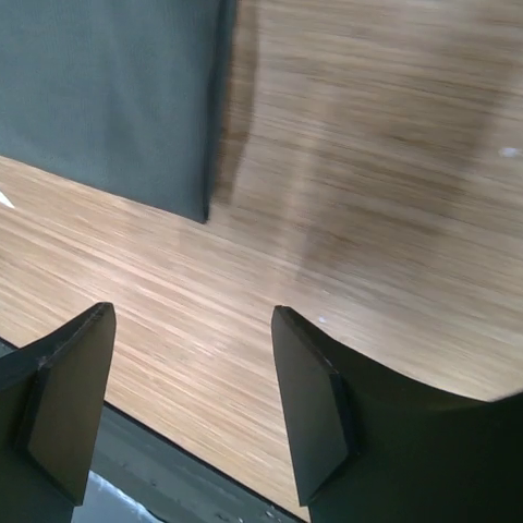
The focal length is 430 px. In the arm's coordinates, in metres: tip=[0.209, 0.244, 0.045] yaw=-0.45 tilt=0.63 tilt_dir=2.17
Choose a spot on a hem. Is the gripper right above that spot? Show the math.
Hem: at (217, 120)
Where the gripper would land: (235, 268)
Offset right in the image ≈ -0.008 m
Offset up in the image ≈ 0.058 m
Image right, in the arm's axes = (cos(yaw), sin(yaw)) = (cos(-0.45), sin(-0.45)) = (0.900, -0.435)
Image up, in the arm's axes = (-sin(yaw), cos(yaw)) = (0.435, 0.900)
Move = offset right · image right + offset up · image up = -0.008 · (0.900, -0.435) + 0.058 · (0.435, 0.900) = (0.018, 0.056) m
Target = tip + move = (0.209, 0.244) + (0.018, 0.056) = (0.227, 0.300) m
Length of the move = √(0.018² + 0.056²) = 0.059 m
Lined up (within 0.02 m)? 0.059 ≥ 0.02, so no
